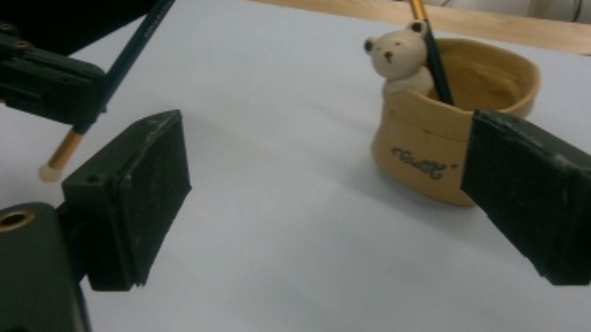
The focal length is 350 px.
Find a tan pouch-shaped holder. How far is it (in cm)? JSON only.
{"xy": [493, 78], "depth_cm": 20.5}
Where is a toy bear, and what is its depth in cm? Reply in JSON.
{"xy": [396, 50], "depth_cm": 17.3}
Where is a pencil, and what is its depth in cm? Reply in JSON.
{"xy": [435, 62], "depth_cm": 20.9}
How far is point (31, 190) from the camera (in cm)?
28.8
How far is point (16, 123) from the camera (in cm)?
36.8
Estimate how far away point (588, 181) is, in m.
0.07
